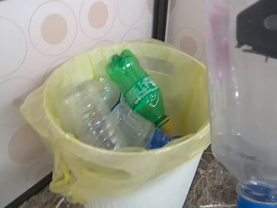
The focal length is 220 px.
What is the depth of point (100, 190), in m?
0.262
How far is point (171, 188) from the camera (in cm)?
30.2
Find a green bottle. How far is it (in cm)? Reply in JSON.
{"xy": [139, 88], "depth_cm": 38.6}
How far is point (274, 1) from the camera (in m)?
0.108
